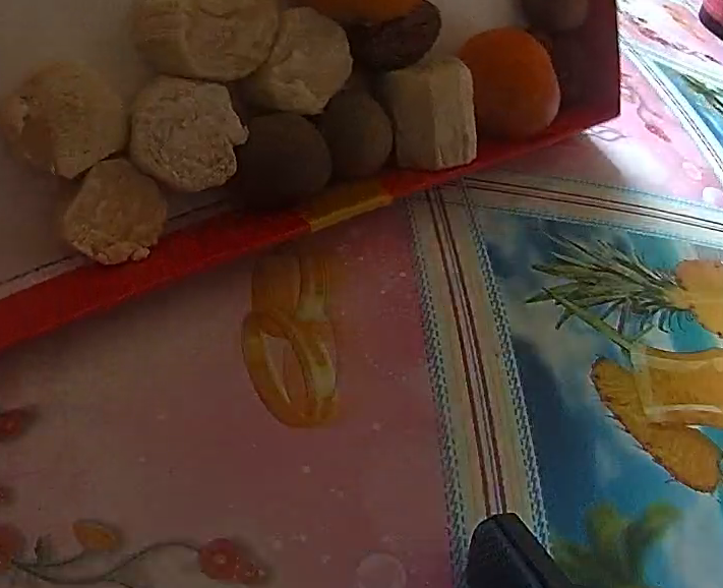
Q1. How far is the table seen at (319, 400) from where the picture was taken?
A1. It's 13.2 centimeters away.

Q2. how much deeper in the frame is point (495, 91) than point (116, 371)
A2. by 4.6 centimeters

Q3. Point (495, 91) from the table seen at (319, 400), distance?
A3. They're about 10.3 centimeters apart.

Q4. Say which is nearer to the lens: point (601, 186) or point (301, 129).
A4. Point (301, 129), by the look of it.

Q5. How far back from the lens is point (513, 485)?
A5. Roughly 12.9 centimeters.

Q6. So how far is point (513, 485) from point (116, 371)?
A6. It's about 9.0 centimeters.

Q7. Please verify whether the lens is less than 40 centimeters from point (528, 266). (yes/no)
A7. yes

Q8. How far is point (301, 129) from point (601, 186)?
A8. Roughly 11.9 centimeters in a straight line.

